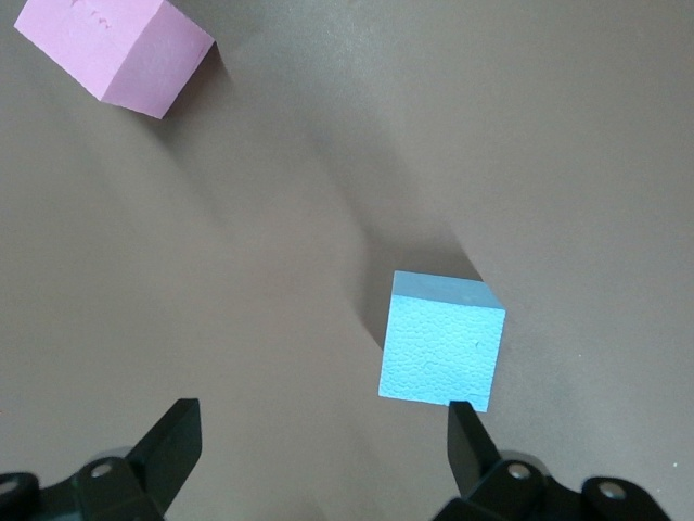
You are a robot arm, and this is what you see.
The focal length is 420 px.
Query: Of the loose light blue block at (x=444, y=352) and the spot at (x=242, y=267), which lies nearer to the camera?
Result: the loose light blue block at (x=444, y=352)
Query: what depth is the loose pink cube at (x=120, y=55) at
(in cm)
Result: roughly 21.6 centimetres
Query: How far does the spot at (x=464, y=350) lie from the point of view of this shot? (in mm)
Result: roughly 223 millimetres
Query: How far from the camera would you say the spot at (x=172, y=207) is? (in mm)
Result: roughly 292 millimetres
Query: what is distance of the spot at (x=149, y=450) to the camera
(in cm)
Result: roughly 11.5 centimetres
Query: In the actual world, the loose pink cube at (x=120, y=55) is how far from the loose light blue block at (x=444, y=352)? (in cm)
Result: roughly 23.0 centimetres
